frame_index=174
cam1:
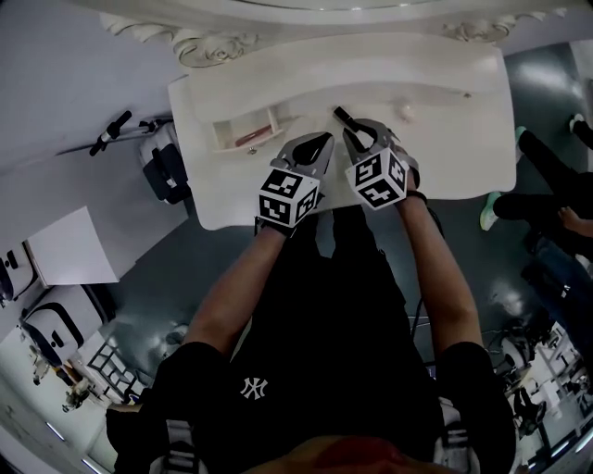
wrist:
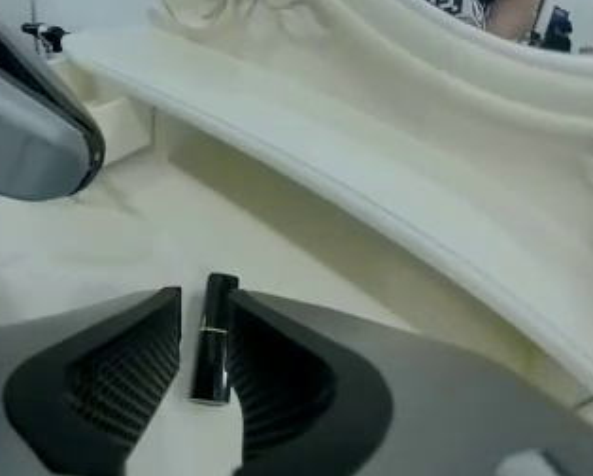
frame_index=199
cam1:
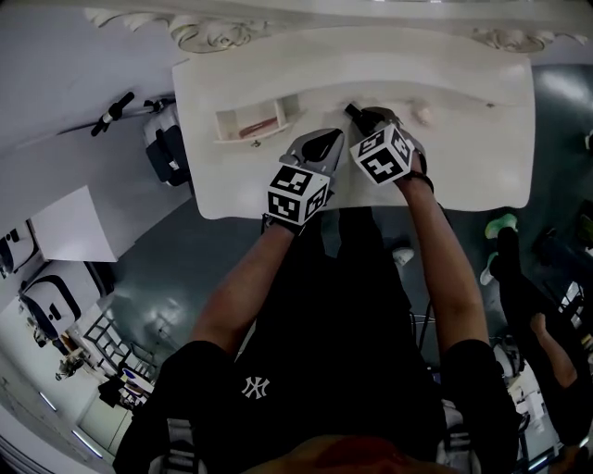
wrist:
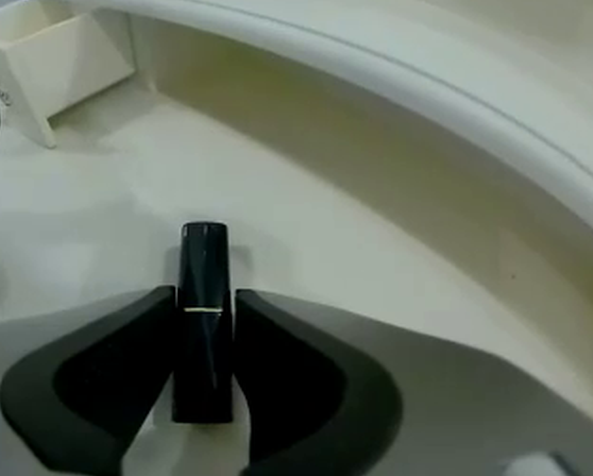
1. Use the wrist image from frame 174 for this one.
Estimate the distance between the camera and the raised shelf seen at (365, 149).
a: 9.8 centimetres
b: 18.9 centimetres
b
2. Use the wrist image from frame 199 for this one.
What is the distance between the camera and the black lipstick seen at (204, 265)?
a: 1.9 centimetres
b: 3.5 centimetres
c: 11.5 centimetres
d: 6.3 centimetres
c
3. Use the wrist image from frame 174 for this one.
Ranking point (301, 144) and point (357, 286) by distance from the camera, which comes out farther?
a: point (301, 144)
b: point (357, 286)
b
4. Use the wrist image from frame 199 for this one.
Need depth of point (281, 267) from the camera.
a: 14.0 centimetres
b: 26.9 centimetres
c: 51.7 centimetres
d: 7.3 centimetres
a
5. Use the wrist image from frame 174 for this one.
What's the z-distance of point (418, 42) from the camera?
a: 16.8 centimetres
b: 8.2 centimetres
a
